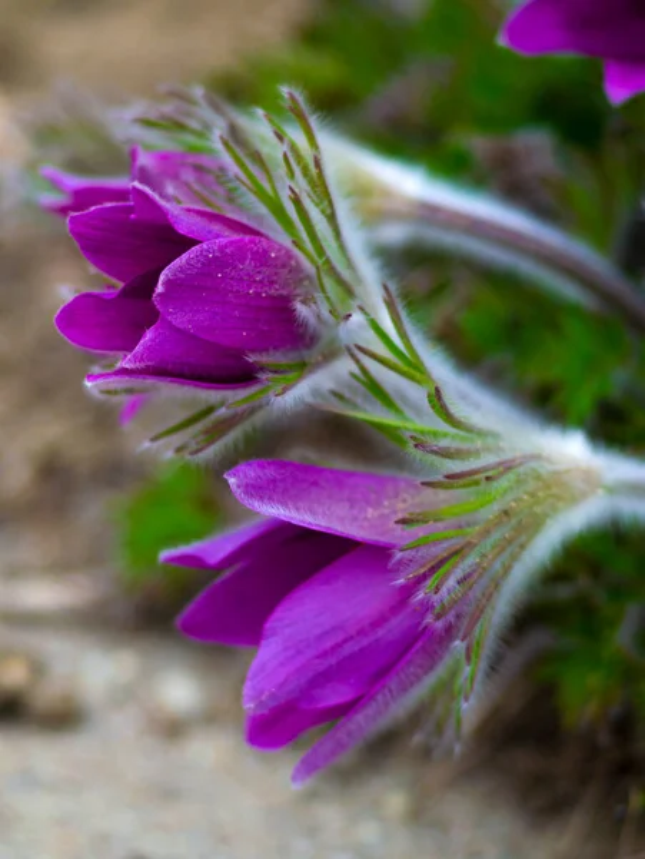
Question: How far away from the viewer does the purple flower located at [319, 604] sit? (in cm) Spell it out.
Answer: twenty-four centimetres

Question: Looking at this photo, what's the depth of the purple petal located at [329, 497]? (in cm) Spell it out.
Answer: twenty-five centimetres

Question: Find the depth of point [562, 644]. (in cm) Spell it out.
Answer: thirty-two centimetres

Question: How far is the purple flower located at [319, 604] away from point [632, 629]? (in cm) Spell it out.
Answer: nine centimetres

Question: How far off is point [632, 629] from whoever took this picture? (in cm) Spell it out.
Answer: thirty-one centimetres

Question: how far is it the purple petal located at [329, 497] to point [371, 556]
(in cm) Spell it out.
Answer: one centimetre

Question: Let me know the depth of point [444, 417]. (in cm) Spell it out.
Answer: twenty-five centimetres

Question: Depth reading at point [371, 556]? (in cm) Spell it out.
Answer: twenty-five centimetres

